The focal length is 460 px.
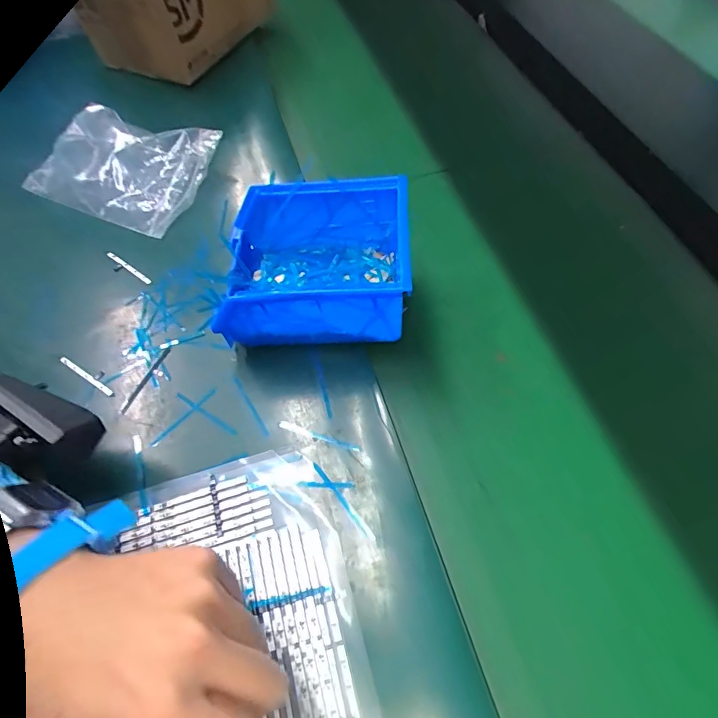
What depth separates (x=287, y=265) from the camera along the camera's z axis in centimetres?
37.8

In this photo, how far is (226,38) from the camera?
0.59m

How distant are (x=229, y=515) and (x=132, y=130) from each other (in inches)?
16.48

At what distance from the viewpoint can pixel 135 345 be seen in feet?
1.22

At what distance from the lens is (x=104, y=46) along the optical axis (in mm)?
597

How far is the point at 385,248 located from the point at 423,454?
227mm

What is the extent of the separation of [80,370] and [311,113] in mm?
789

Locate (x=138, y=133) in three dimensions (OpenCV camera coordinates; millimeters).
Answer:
(-233, -238, 490)

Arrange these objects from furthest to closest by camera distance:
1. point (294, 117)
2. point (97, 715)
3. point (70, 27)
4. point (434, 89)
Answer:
point (434, 89), point (294, 117), point (70, 27), point (97, 715)

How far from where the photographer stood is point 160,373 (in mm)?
357

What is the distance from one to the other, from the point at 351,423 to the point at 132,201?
0.31 metres

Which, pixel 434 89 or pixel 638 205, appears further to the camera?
pixel 434 89

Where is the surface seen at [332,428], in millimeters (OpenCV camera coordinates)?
(-18, 48, 320)

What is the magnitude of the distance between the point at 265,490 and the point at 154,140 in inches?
15.27

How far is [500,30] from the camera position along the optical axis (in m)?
0.62

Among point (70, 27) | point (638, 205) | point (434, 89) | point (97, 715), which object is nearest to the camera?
point (97, 715)

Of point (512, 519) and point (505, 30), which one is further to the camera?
point (505, 30)

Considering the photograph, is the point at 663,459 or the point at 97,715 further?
the point at 663,459

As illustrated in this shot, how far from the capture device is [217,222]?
1.396 feet

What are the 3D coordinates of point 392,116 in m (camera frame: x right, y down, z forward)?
(0.076, -0.558, 1.066)

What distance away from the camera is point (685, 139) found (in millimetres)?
954

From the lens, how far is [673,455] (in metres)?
0.46

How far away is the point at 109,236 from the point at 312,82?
0.63 metres
